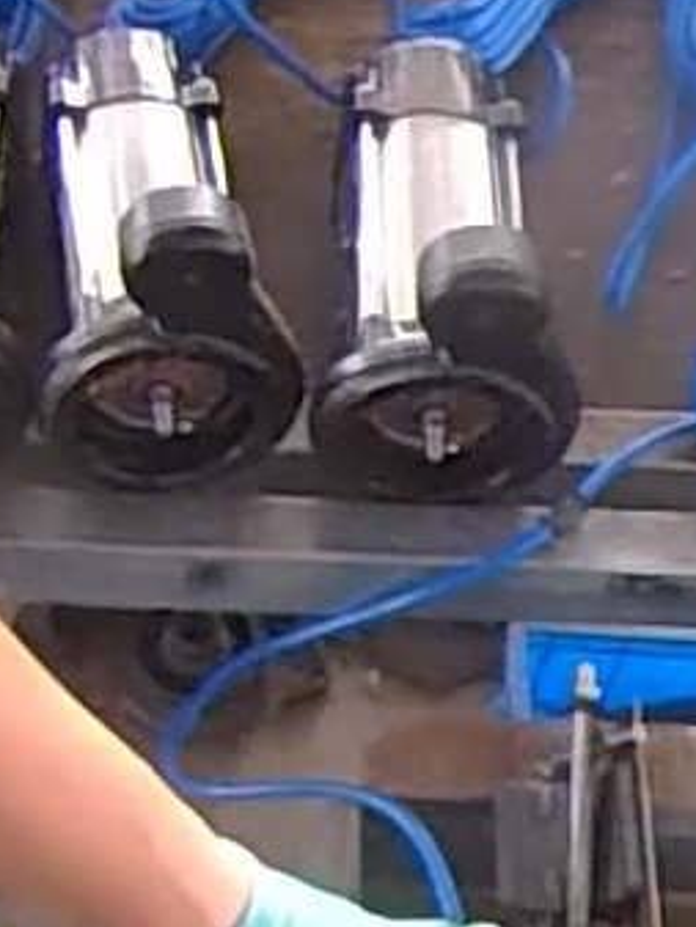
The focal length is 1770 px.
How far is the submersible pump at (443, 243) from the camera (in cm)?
87.4
